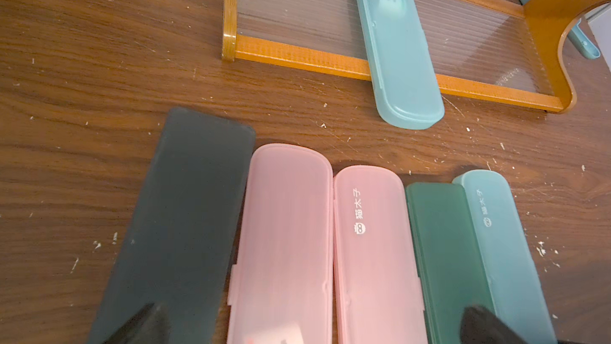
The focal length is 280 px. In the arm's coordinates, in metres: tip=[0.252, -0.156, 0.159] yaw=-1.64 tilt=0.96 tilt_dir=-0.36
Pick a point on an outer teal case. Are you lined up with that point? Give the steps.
Outer teal case: pixel (403, 77)
Going straight down, the gripper lands at: (256, 298)
Offset right in the picture: about 0.133 m
Offset up in the picture: about 0.197 m
Picture right, in the arm's axes = (cos(yaw), sin(yaw)) = (cos(-1.64), sin(-1.64)) = (-0.069, -0.998)
Picture up, in the arm's axes = (-sin(yaw), cos(yaw)) = (0.998, -0.069)
Move = offset right * picture right + offset up * picture up = 0.133 * (-0.069, -0.998) + 0.197 * (0.998, -0.069) = (0.187, -0.146) m
Target = tip + move = (0.252, -0.156) + (0.187, -0.146) = (0.439, -0.302) m
Length of the move = sqrt(0.187^2 + (-0.146)^2) = 0.237 m
Lined up (within 0.02 m)? 0.237 >= 0.02, so no
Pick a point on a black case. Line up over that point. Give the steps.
Black case: pixel (172, 264)
Going straight down, the gripper lands at: (256, 298)
Offset right in the picture: about -0.057 m
Offset up in the picture: about 0.019 m
Picture right, in the arm's axes = (cos(yaw), sin(yaw)) = (cos(-1.64), sin(-1.64)) = (-0.069, -0.998)
Picture up, in the arm's axes = (-sin(yaw), cos(yaw)) = (0.998, -0.069)
Move = offset right * picture right + offset up * picture up = -0.057 * (-0.069, -0.998) + 0.019 * (0.998, -0.069) = (0.023, 0.056) m
Target = tip + move = (0.252, -0.156) + (0.023, 0.056) = (0.275, -0.100) m
Length of the move = sqrt(0.023^2 + 0.056^2) = 0.061 m
Lined up before the move (within 0.02 m)? 0.061 >= 0.02, so no
